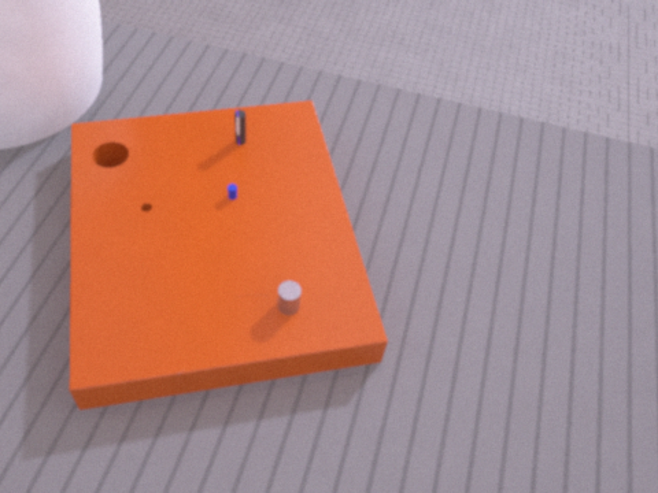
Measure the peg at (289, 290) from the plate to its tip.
approximately 1.3 cm

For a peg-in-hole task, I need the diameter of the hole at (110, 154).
approximately 1.9 cm

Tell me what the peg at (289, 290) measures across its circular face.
approximately 1.0 cm

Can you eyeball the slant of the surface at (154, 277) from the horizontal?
approximately 0°

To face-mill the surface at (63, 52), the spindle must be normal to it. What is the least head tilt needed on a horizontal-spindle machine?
approximately 5°

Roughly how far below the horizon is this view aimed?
approximately 53°

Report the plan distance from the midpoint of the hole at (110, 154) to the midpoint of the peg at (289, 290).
approximately 12.9 cm

